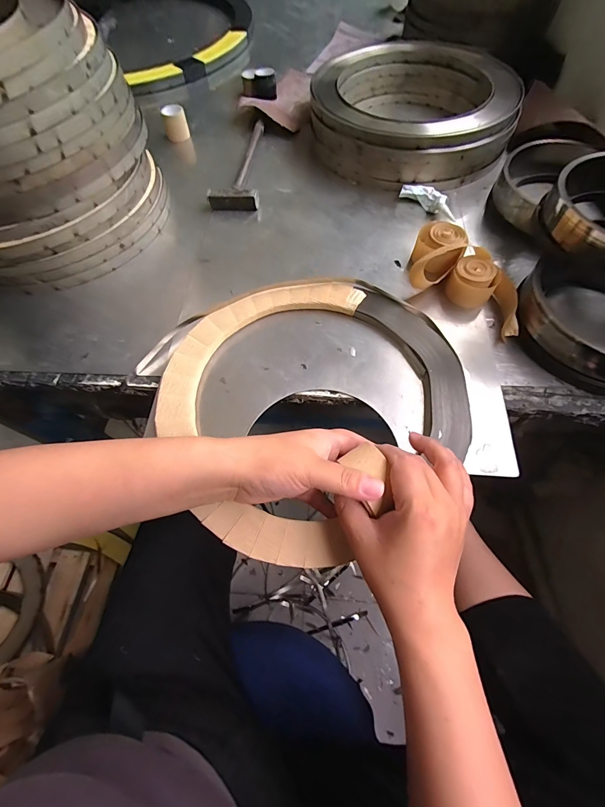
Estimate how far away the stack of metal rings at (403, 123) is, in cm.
55.3
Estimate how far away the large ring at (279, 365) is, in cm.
35.5
